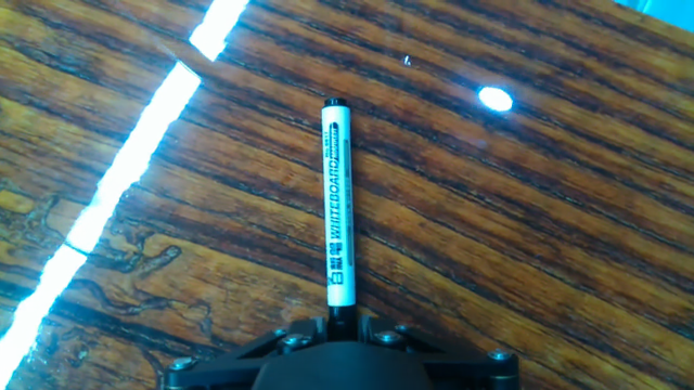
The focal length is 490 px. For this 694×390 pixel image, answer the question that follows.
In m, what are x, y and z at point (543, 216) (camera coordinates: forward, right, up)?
(0.270, 0.106, -0.014)

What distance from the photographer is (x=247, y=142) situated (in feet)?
0.92

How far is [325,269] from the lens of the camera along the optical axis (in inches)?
10.70

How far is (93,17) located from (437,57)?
0.665 ft

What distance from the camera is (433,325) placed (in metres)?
0.27

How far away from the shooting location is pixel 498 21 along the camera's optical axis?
0.28 metres

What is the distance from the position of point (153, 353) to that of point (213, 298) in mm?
44

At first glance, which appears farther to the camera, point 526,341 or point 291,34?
point 291,34

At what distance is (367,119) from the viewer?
0.28 metres

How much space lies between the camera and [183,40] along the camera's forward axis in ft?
0.94

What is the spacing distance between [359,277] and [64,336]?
0.17m

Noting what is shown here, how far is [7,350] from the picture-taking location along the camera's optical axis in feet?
0.90

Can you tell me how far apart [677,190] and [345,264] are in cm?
18.5

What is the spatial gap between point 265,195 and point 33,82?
15.3 centimetres

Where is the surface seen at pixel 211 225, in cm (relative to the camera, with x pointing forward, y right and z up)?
(27.6, -7.8, -2.0)

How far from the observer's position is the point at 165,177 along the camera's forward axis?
0.28m

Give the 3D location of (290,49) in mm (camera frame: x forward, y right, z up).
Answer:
(284, -35, 82)

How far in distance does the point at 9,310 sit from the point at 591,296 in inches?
12.70

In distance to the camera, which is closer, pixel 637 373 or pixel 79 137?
pixel 637 373

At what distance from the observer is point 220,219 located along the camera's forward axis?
0.28 metres
